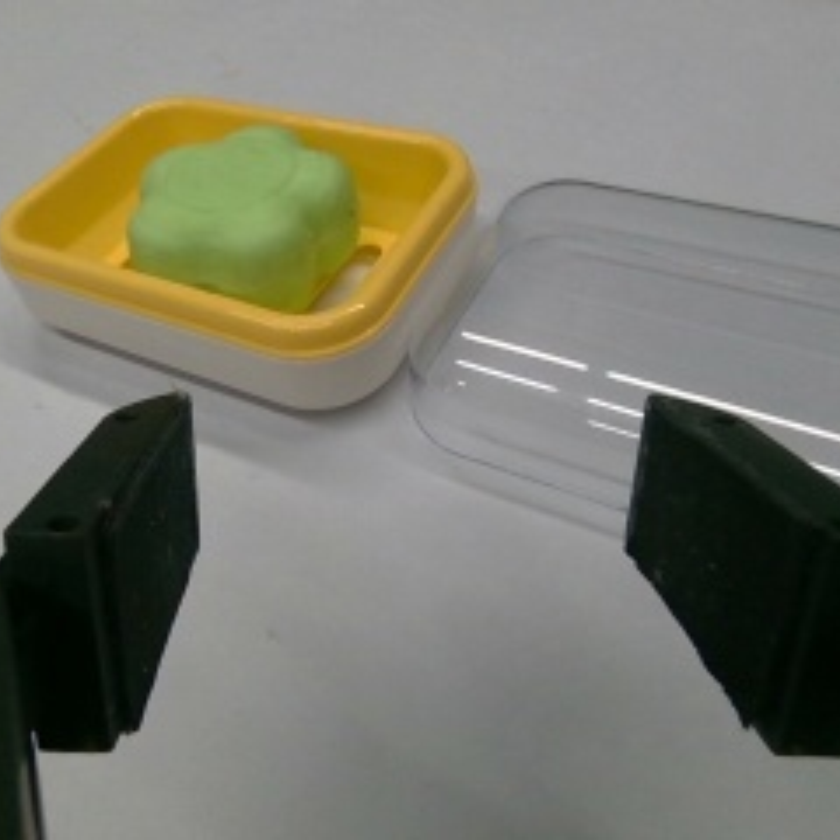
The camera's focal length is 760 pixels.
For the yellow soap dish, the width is 5.4 in.
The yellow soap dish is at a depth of 7.3 in.
